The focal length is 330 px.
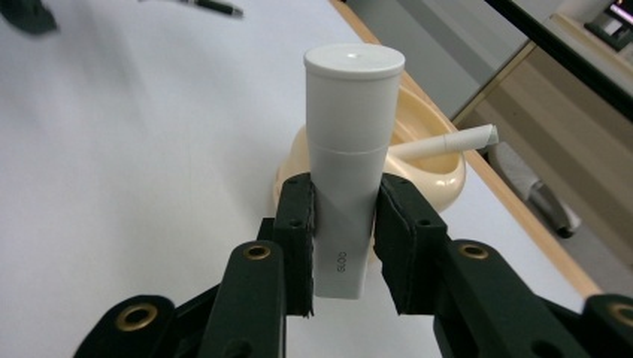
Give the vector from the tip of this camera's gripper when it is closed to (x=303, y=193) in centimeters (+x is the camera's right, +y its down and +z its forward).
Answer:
(-1.2, -0.2, -2.1)

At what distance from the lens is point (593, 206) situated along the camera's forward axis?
1138mm

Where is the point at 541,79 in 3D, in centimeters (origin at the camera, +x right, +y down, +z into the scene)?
(85.1, -37.4, 121.7)

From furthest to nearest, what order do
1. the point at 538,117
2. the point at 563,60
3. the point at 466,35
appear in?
the point at 466,35 → the point at 538,117 → the point at 563,60

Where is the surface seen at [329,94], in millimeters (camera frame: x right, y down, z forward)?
(3, -20, 77)

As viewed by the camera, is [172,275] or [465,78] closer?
[172,275]

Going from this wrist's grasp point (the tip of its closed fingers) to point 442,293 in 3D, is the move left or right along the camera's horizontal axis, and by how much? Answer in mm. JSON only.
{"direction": "right", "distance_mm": 20}

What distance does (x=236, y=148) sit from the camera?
0.254 meters

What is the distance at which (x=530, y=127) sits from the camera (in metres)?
1.257

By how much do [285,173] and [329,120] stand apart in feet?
0.453

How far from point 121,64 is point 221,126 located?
0.091 meters

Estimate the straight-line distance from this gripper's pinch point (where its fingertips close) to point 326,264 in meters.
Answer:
0.025

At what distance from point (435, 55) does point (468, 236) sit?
137.9 cm

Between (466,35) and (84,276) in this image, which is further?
(466,35)

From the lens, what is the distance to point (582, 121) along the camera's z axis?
1.133 m

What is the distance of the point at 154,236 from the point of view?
0.184m

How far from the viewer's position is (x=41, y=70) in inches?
8.60

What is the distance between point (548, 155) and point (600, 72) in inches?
17.60

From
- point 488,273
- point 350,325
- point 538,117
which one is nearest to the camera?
point 488,273

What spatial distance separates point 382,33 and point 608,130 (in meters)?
1.033

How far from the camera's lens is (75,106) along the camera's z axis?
0.213m

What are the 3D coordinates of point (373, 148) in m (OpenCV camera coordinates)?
(0.015, -0.008, 0.085)

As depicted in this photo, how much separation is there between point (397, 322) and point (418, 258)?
0.171m

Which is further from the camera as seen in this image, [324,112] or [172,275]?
[172,275]

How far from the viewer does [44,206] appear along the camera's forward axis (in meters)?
0.169

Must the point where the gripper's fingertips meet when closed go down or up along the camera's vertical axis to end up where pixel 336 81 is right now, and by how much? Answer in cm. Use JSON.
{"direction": "up", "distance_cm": 2.9}

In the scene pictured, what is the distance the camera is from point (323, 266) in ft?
0.380
